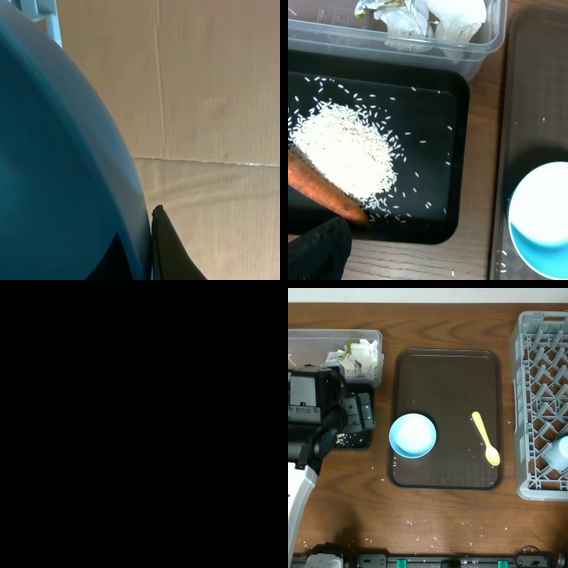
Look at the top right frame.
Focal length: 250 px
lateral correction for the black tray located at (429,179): Left.
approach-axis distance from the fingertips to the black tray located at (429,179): 18 cm.
